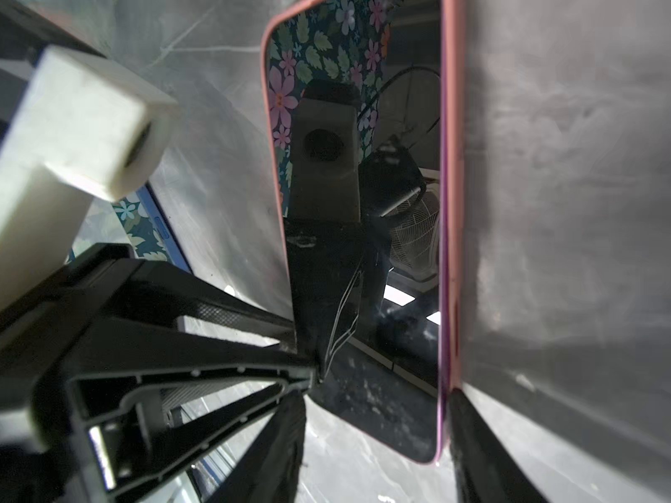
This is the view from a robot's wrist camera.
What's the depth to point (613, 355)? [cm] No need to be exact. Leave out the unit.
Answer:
7
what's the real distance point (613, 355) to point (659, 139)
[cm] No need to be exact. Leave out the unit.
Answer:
5
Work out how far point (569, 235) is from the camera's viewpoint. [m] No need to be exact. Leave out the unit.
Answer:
0.07
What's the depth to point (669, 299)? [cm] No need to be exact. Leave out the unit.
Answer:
6
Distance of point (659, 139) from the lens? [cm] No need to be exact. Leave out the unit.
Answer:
5
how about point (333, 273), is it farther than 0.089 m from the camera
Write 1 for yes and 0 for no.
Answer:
1
